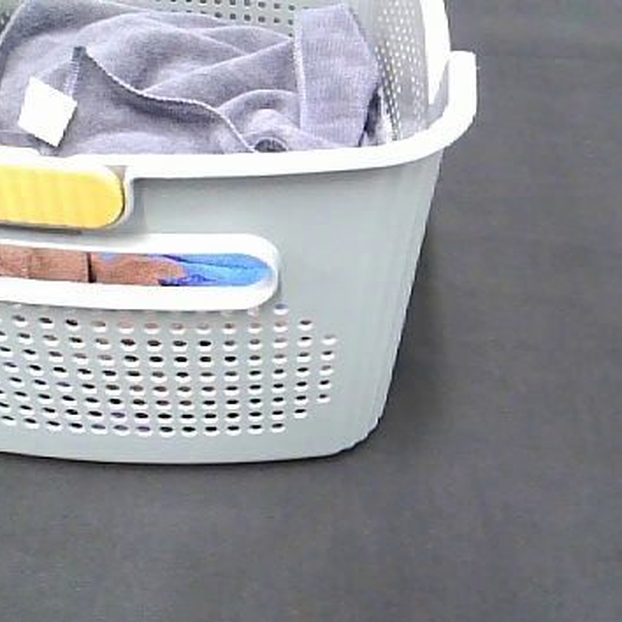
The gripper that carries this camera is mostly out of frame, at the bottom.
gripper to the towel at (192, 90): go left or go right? left
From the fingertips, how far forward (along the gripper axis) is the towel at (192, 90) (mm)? about 418 millimeters
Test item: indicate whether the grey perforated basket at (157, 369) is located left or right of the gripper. left
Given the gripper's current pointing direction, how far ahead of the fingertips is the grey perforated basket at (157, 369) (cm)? about 23.6 centimeters
